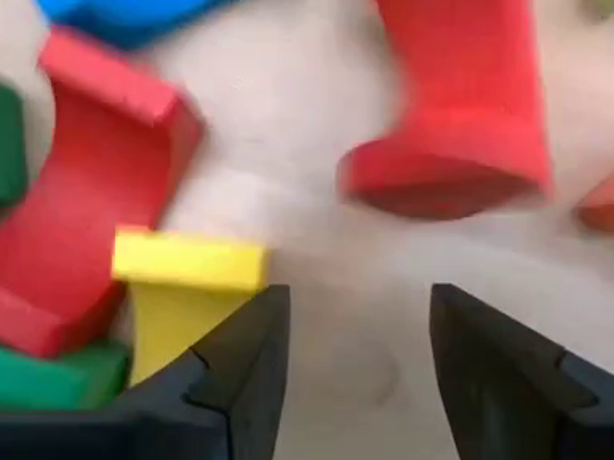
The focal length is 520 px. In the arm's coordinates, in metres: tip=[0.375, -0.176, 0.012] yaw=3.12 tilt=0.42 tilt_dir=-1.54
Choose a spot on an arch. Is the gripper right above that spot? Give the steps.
Arch: at (461, 157)
Where the gripper would land: (354, 291)
Error right in the image ≈ 0.015 m
Error up in the image ≈ 0.027 m
Image right, in the arm's axes = (cos(yaw), sin(yaw)) = (cos(3.12), sin(3.12)) = (-1.000, 0.022)
Image up, in the arm's axes = (-sin(yaw), cos(yaw)) = (-0.022, -1.000)
Move = error right · image right + error up · image up = 0.015 · (-1.000, 0.022) + 0.027 · (-0.022, -1.000) = (-0.016, -0.027) m
Target = tip + move = (0.375, -0.176) + (-0.016, -0.027) = (0.359, -0.203) m
Length of the move = √((-0.016)² + (-0.027)²) = 0.031 m
Lined up (within 0.02 m)? 0.031 ≥ 0.02, so no
